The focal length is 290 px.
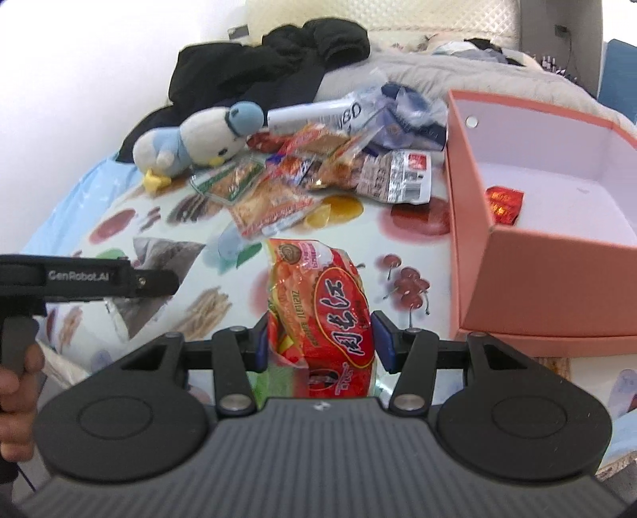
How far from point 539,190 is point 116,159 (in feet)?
3.544

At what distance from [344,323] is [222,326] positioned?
171 millimetres

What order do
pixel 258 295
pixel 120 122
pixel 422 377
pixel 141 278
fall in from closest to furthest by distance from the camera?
1. pixel 422 377
2. pixel 141 278
3. pixel 258 295
4. pixel 120 122

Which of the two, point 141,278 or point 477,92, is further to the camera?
point 477,92

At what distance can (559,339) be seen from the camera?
6.01 inches

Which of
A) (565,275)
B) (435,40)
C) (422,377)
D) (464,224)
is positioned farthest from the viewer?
(435,40)

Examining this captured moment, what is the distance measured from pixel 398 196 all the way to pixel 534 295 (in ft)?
0.779

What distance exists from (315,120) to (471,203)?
442 mm

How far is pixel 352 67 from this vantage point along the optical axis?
0.662 m

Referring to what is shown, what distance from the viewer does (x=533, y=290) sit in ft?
0.450

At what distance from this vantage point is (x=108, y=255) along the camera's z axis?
1.203 feet

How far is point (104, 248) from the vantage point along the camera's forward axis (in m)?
0.384

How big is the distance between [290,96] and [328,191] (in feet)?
1.241

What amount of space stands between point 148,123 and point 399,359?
2.972ft

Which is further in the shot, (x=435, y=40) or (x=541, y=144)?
(x=435, y=40)

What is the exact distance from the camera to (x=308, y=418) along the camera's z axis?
0.052 metres

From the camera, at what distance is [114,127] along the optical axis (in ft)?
3.896

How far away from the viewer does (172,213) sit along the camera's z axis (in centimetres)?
43.0

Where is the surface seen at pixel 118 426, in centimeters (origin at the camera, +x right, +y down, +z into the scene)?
(-4.1, 3.6, 4.0)

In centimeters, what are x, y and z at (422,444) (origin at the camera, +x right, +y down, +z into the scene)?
(1.8, 3.6, 4.3)

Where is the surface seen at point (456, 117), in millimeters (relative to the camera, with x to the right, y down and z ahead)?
(141, -136, 268)

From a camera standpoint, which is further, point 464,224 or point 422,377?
point 464,224

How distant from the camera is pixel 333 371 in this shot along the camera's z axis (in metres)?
0.112
